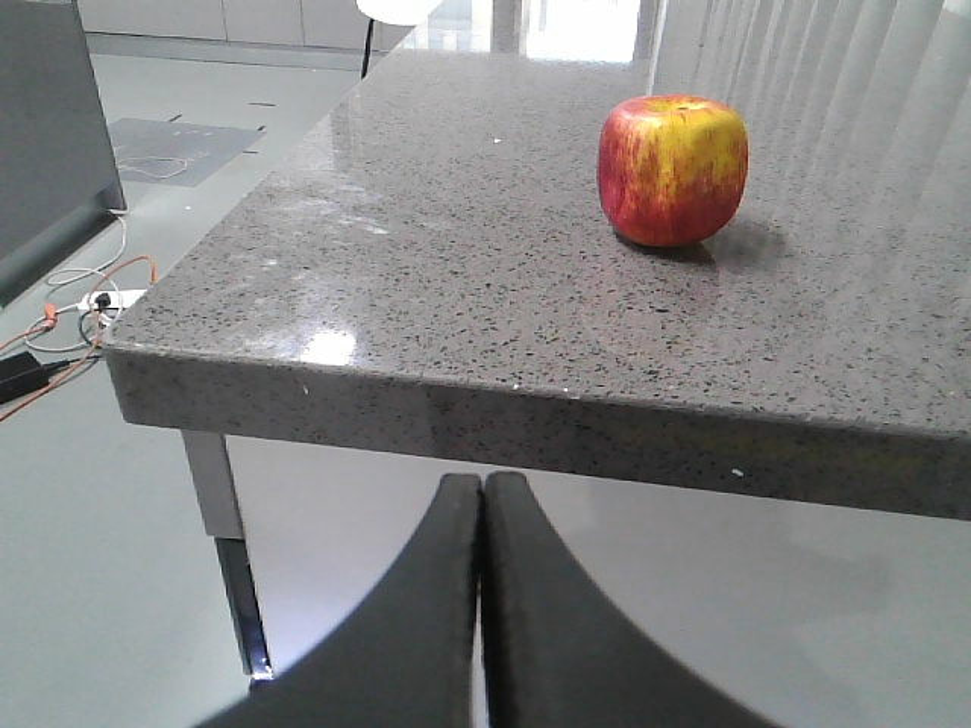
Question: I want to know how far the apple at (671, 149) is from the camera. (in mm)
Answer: I'd say 337 millimetres.

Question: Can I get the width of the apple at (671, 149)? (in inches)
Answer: Close to 2.7 inches.

